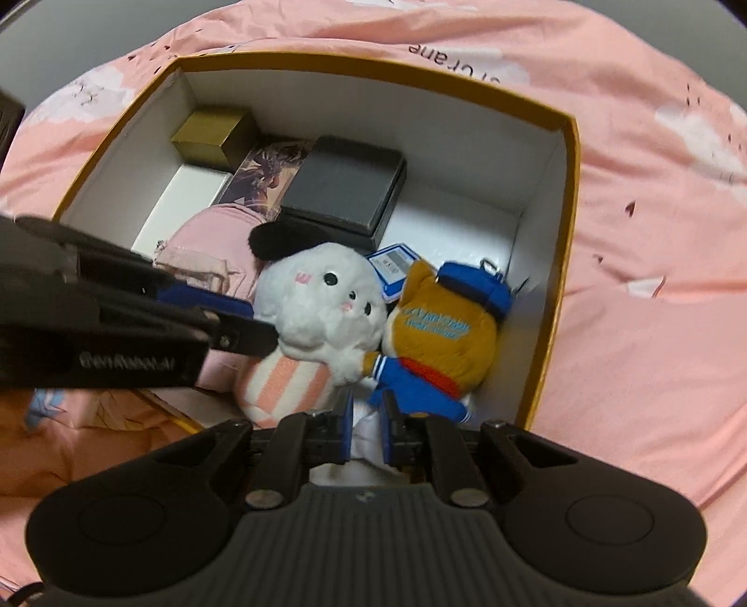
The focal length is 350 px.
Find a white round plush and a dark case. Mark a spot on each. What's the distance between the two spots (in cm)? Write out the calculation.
White round plush: at (322, 323), depth: about 17.0 cm
Dark case: at (346, 186), depth: about 23.5 cm
Gap in the image plane: about 9.5 cm
Depth gap = 23.5 - 17.0 = 6.5 cm
Straight-line distance = sqrt(gap in the image plane^2 + depth gap^2) = sqrt(9.5^2 + 6.5^2) = 11.5 cm
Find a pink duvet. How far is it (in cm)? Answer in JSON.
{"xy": [647, 384], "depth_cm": 14.7}
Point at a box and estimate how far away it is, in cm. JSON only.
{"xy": [216, 137], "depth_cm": 23.3}
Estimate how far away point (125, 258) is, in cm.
14.5
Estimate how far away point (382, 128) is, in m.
0.224
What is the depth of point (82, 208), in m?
0.181
